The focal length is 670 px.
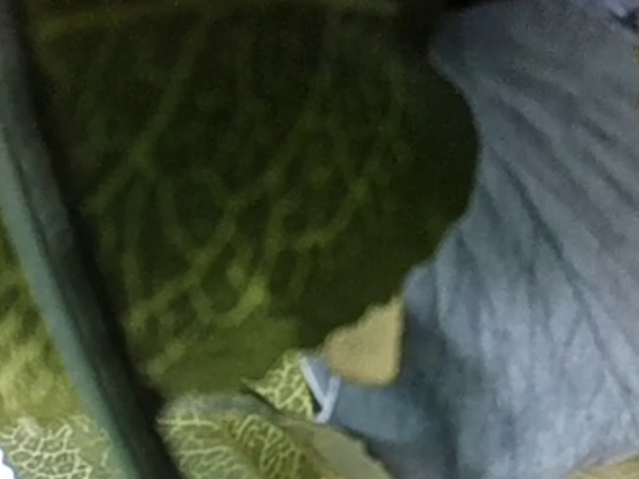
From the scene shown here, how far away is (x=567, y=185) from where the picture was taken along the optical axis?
6.8 centimetres

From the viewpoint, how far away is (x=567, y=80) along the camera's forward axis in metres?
0.07

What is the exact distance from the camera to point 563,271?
6.9 centimetres

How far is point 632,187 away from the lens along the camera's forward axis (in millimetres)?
67

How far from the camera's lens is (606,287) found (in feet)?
0.23
